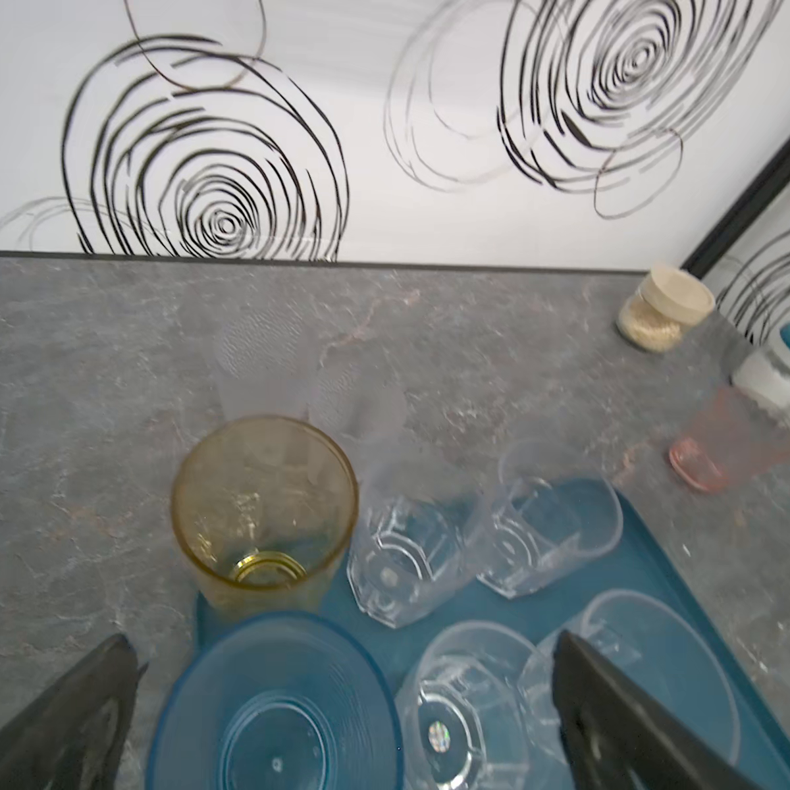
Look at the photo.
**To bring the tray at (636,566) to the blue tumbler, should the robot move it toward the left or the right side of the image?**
left

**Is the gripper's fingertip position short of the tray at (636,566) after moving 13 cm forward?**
yes

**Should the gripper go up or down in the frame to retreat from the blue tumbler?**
up

